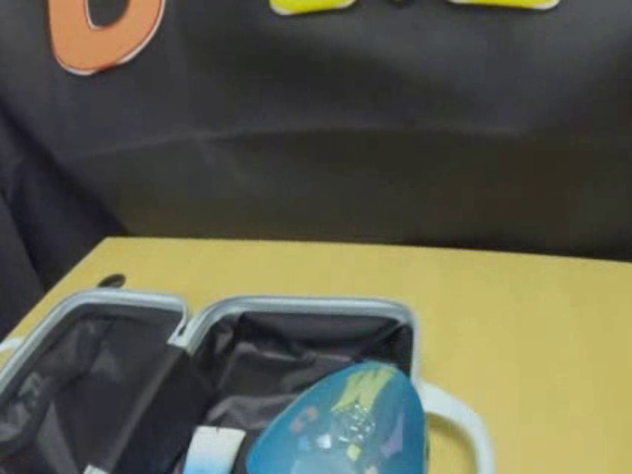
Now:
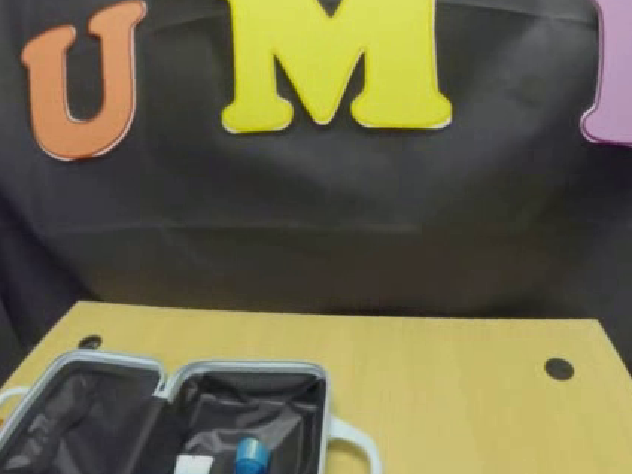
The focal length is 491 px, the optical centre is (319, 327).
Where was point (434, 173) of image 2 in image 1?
[541, 63]
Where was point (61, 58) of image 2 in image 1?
out of view
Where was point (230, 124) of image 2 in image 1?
[280, 4]
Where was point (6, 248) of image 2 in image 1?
[26, 180]
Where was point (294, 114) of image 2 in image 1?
out of view
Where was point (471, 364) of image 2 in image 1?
[586, 311]
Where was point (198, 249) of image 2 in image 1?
[246, 167]
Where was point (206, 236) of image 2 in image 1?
[255, 150]
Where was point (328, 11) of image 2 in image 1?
out of view
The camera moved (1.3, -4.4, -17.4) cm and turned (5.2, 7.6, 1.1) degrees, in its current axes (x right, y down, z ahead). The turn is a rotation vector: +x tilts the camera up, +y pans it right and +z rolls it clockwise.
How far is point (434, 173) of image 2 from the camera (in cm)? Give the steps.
In image 1: (541, 63)
Lens distortion: too large to triangulate
Depth by eye ~ 73.3 cm
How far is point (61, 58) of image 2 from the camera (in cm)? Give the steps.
In image 1: out of view, so can't triangulate
Depth by eye ~ 68.3 cm
